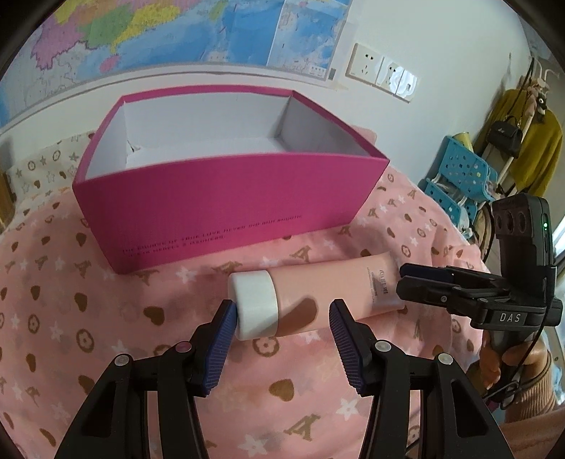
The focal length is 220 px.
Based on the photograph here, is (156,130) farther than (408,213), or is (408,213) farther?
(408,213)

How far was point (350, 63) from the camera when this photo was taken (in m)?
0.351

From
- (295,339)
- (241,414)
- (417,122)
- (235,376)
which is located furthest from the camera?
(417,122)

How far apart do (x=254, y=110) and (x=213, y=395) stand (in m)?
0.394

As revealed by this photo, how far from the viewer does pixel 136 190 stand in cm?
12.0

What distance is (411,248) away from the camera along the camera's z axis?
0.280 metres

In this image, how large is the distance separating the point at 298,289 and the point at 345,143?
0.216m

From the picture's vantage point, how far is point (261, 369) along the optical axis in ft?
0.455

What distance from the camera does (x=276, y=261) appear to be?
0.720ft

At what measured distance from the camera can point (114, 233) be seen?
5.23 inches

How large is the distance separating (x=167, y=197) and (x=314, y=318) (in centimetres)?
12.8

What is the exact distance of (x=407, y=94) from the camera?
1.454ft

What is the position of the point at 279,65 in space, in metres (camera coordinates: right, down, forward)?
(-0.006, -0.300, 0.321)

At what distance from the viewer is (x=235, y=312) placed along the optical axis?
0.368 ft

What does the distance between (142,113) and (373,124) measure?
1.696ft

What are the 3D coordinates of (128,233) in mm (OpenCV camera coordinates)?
(-119, 1, 141)

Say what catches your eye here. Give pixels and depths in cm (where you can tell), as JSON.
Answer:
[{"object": "white cap", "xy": [253, 306], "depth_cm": 11.7}, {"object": "pink patterned cloth", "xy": [67, 317]}, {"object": "empty magenta box", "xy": [226, 210], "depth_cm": 17.4}]

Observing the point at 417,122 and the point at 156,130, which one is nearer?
the point at 156,130
